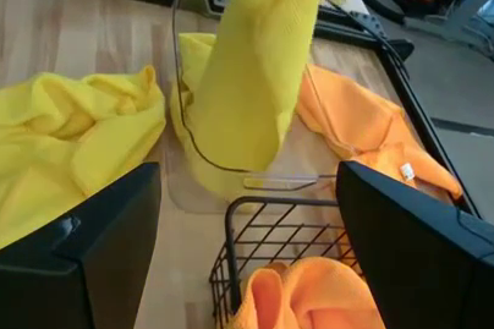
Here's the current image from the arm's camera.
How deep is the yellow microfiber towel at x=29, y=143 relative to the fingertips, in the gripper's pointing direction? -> To be level with the yellow microfiber towel at x=29, y=143, the gripper must still advance 23.1 centimeters.
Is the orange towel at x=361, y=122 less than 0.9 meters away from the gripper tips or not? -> yep
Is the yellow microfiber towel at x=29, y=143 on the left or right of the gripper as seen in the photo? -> Compared with the jaws, the yellow microfiber towel at x=29, y=143 is off to the left.
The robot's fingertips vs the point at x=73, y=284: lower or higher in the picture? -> In the picture, the robot's fingertips appear higher than the point at x=73, y=284.
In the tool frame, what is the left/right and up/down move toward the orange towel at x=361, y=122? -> In the gripper's own frame, pointing the fingers straight at the orange towel at x=361, y=122 calls for a shift of 17.3 centimeters right and 13.9 centimeters down.
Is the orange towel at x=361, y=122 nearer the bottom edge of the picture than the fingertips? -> Nope.
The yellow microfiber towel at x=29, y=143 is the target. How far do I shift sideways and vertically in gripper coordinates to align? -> The sideways and vertical offset from the gripper's axis to the yellow microfiber towel at x=29, y=143 is 18.4 centimeters left and 9.6 centimeters down.
